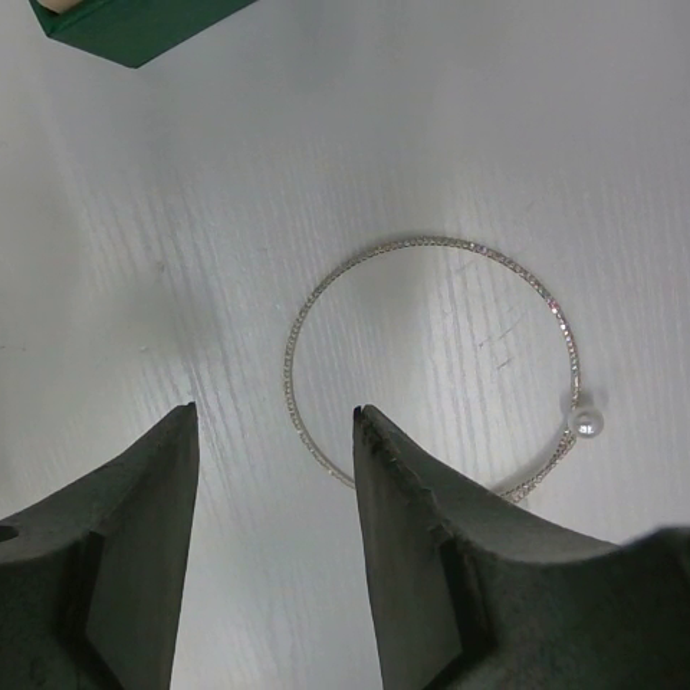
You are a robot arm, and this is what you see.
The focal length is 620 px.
Prompt: Does the part of the green box at (124, 29) lie within pixel columns width / 2 to width?
Response: no

Prompt: Suppose the photo fades out column by column, beginning on the left. Is the small pearl at (585, 420) gone before the middle of the picture?
Response: no

